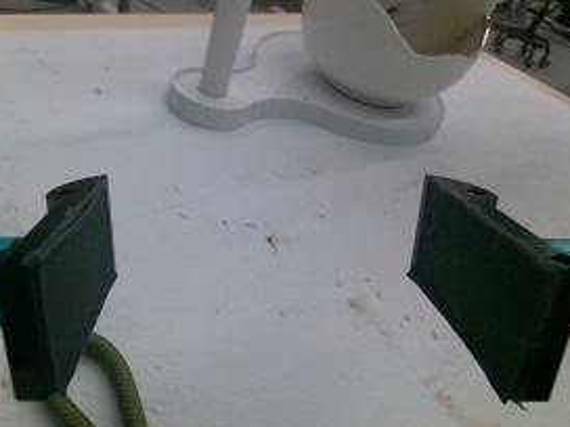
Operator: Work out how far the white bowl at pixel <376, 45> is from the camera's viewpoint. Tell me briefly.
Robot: Close to 30.8 centimeters.
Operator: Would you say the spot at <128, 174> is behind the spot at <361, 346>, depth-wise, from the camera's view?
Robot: yes
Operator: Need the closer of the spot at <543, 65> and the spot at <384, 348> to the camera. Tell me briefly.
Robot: the spot at <384, 348>
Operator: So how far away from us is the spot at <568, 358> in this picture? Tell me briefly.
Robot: Maybe 24.4 centimeters.
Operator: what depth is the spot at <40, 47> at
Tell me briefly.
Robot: 30.3 centimeters.
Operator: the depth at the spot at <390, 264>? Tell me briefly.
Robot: The spot at <390, 264> sits about 25.3 centimeters away.
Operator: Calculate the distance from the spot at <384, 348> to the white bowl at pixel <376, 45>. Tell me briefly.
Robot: Around 19.8 centimeters.
